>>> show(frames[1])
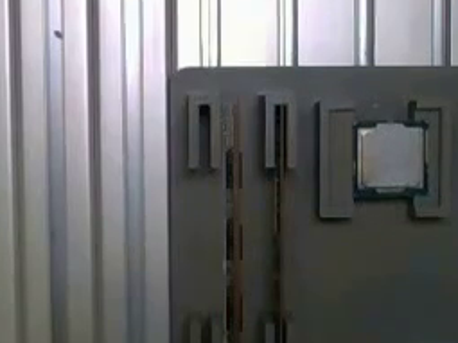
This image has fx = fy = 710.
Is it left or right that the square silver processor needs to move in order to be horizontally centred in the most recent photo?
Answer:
left
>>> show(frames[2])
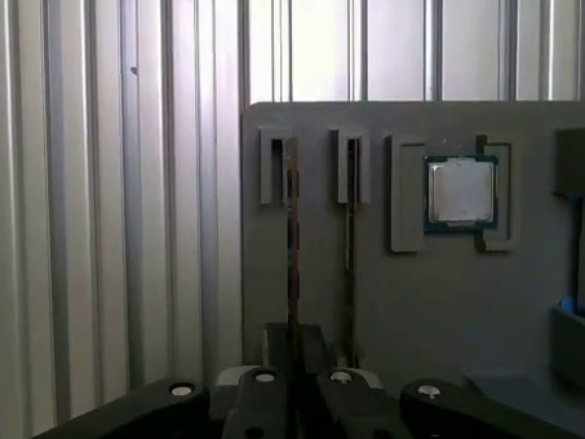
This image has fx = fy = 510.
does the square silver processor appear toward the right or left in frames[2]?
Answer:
right
